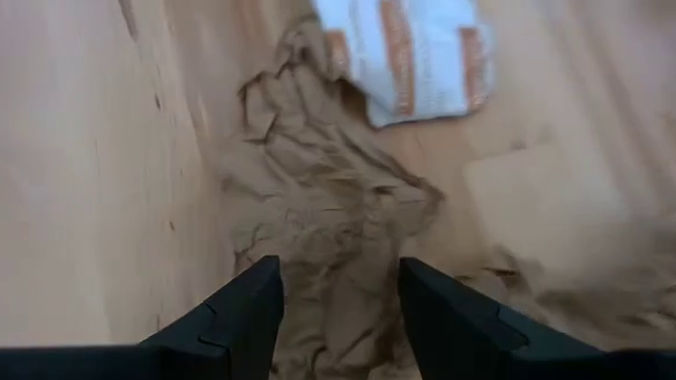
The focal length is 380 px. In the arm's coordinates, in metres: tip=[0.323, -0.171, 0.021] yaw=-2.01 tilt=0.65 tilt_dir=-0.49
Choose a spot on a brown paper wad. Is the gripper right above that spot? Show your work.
Brown paper wad: at (334, 288)
Spot straight below the gripper: (337, 284)
Error right in the image ≈ -0.001 m
Error up in the image ≈ -0.002 m
Image right, in the arm's axes = (cos(yaw), sin(yaw)) = (cos(-2.01), sin(-2.01)) = (-0.425, -0.905)
Image up, in the arm's axes = (-sin(yaw), cos(yaw)) = (0.905, -0.425)
Move = error right × image right + error up × image up = -0.001 × (-0.425, -0.905) + (-0.002) × (0.905, -0.425) = (-0.001, 0.002) m
Target = tip + move = (0.323, -0.171) + (-0.001, 0.002) = (0.322, -0.169) m
Length of the move = √((-0.001)² + 0.002²) = 0.002 m
Lined up (within 0.02 m)? 0.002 < 0.02, so yes
